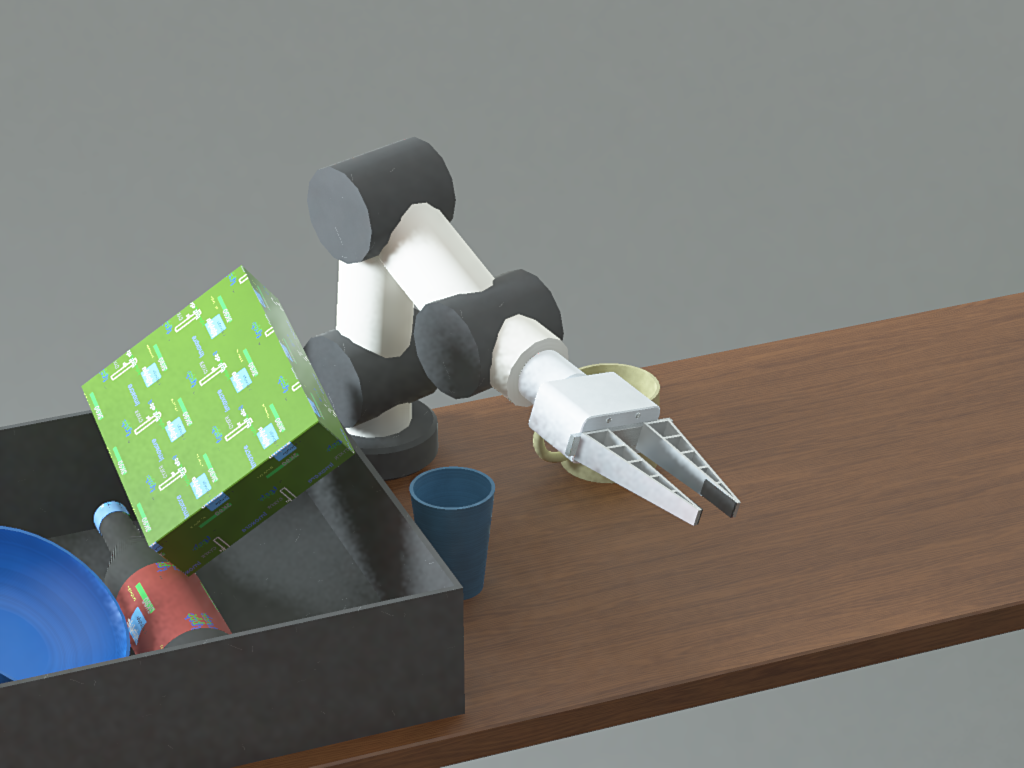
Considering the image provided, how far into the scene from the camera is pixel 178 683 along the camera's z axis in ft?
7.975

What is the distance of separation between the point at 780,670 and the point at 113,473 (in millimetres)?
621

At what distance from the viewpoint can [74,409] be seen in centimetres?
496.5

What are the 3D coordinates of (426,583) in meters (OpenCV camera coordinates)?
(-0.070, 0.163, 2.566)

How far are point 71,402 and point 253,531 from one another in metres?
2.236

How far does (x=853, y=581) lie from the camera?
272.7 centimetres

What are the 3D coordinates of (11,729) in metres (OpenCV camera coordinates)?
(-0.381, 0.263, 2.391)

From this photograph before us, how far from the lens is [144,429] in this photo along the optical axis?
2.626 metres

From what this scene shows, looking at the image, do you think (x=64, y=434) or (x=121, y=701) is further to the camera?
(x=64, y=434)

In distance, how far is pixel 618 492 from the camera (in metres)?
2.864

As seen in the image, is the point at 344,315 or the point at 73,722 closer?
the point at 73,722

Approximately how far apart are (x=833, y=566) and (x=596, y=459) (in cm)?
26.8

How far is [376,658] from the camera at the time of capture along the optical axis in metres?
2.492

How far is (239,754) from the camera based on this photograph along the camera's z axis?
2.483 m

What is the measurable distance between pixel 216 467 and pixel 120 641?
16.3 centimetres

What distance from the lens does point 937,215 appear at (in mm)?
5584

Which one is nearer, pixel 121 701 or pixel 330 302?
pixel 121 701

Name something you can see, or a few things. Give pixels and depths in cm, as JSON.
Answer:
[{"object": "cup", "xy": [456, 520], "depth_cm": 265.3}]
